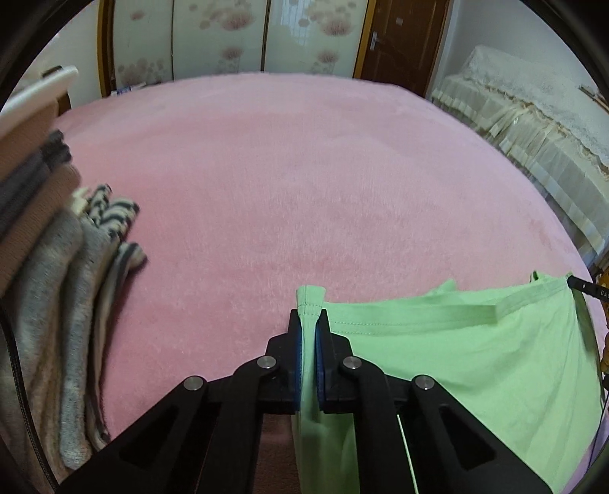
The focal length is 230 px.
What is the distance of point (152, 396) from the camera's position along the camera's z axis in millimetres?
78

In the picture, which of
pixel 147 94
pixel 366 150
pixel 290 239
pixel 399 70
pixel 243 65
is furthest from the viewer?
pixel 399 70

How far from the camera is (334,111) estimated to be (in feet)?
1.180

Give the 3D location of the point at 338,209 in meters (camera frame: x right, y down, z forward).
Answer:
(0.026, -0.036, 0.169)

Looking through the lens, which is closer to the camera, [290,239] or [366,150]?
[290,239]

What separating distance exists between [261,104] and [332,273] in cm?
38.6

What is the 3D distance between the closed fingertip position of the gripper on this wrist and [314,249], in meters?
0.042

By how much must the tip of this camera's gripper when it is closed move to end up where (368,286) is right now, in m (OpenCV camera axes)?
(0.037, -0.019, -0.003)

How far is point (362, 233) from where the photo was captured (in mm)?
155

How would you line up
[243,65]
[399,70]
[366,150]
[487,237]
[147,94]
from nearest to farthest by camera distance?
[487,237]
[366,150]
[147,94]
[243,65]
[399,70]

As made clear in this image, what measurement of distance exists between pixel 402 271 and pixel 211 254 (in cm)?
11.8

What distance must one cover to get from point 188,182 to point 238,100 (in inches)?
12.74

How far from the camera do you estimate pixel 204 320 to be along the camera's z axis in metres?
0.107

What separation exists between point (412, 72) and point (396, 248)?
2782mm

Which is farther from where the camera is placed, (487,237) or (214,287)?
(487,237)

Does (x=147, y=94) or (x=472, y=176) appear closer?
(x=472, y=176)

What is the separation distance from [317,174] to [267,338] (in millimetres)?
149

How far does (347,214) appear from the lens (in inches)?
6.57

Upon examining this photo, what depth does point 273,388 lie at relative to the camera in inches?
2.53

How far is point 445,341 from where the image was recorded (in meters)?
0.099

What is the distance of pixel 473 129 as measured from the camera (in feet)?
3.113

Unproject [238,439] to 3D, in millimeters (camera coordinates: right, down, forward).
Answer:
(-15, 43, 42)

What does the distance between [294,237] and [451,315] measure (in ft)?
0.346

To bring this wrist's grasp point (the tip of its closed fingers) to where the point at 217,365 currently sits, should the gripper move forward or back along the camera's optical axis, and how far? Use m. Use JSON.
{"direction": "back", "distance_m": 0.037}

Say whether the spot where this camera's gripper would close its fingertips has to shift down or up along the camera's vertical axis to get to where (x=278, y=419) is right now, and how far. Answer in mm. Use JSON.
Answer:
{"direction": "down", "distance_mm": 35}

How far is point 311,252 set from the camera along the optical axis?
0.460 ft

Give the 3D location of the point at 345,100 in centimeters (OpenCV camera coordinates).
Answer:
(9.7, -36.3, 44.6)
